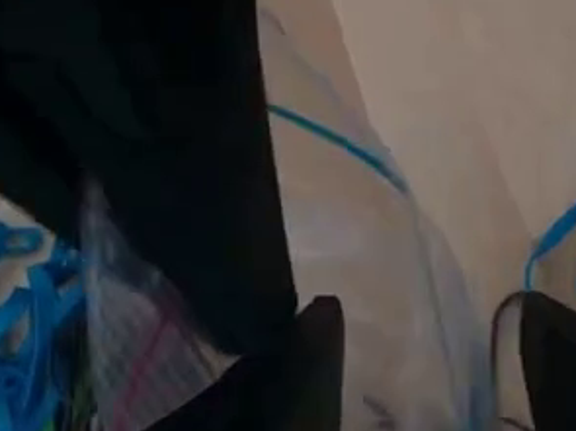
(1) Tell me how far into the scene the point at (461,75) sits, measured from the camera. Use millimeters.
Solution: about 249 mm
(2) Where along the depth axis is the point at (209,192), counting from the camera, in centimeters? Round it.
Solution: about 8 cm
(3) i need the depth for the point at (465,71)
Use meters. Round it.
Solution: about 0.25 m
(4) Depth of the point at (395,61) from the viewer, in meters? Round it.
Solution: about 0.27 m
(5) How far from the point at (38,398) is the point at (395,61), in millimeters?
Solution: about 207 mm
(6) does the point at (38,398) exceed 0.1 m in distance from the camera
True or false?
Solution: true
